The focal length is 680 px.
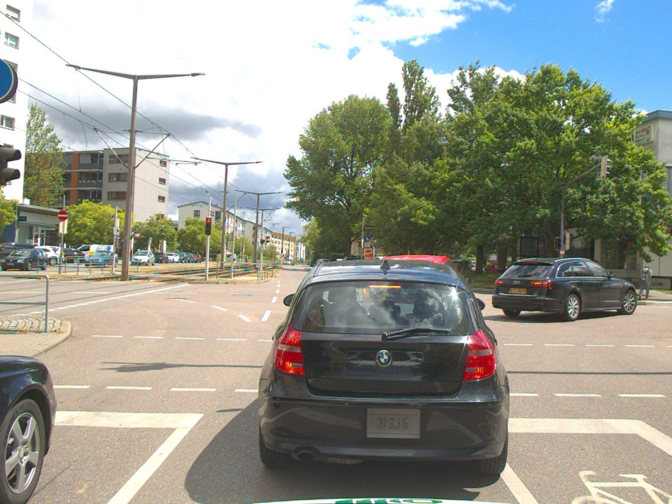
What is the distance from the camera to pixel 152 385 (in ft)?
24.9

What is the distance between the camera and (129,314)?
15.8 m

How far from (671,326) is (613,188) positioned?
2237 cm

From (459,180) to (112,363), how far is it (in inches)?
1514

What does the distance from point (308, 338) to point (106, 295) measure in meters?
20.4

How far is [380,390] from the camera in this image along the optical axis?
403 cm

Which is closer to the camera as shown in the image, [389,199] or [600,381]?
[600,381]

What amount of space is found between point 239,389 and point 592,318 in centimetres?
1186

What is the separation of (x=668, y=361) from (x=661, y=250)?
2989 centimetres

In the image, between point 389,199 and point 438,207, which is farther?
point 389,199

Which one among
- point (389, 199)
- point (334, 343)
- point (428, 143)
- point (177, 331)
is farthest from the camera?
point (389, 199)

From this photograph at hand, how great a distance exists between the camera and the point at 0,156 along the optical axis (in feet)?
233

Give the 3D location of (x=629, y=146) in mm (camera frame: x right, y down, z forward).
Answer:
(17931, -6153, 40888)

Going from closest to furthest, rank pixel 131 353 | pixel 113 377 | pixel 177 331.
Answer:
pixel 113 377
pixel 131 353
pixel 177 331

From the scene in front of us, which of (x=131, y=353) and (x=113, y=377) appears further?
(x=131, y=353)

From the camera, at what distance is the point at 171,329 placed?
1286 centimetres

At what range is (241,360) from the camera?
9326mm

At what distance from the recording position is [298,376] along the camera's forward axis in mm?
4257

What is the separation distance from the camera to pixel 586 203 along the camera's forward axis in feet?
135

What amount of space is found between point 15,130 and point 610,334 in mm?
72905

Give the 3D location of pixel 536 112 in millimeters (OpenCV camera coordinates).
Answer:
(11926, -7874, 39943)

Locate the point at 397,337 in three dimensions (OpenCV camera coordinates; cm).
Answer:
(37, 49, 411)

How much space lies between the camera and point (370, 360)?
4107 millimetres
